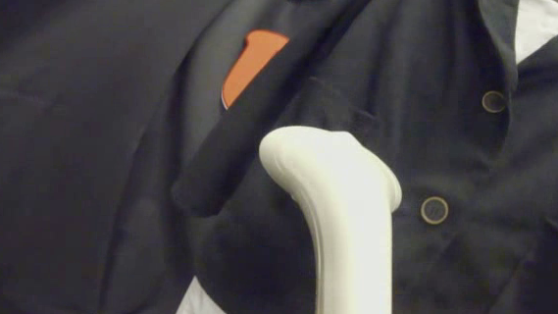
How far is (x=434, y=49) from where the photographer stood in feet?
0.819

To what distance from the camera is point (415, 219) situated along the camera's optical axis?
0.708 feet

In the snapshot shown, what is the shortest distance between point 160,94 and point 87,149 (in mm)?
259

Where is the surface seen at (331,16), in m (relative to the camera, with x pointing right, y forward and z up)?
(0.043, 0.298, 0.168)

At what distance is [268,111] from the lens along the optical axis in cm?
28.7

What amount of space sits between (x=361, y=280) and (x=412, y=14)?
0.277m

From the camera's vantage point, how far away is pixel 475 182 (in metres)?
0.207

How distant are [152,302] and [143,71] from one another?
36.16 inches

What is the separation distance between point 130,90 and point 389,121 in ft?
2.468

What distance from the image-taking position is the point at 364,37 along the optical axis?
0.264 m

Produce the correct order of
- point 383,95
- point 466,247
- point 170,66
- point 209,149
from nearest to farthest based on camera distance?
point 466,247 < point 383,95 < point 209,149 < point 170,66

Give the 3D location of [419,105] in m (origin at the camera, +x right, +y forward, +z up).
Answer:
(0.109, 0.239, 0.052)

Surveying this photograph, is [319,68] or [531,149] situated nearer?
[531,149]

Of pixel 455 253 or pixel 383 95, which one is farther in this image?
pixel 383 95

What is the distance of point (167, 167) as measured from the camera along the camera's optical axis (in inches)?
37.33

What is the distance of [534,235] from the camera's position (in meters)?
0.183

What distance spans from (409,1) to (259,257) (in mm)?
303

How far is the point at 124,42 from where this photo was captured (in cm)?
70.7

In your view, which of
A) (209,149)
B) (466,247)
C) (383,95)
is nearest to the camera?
(466,247)

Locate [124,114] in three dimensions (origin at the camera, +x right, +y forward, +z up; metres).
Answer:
(-0.426, 0.802, 0.152)

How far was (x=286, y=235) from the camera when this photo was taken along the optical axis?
23.8 cm

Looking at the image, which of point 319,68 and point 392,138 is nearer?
point 392,138

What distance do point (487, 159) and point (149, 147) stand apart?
2.902ft
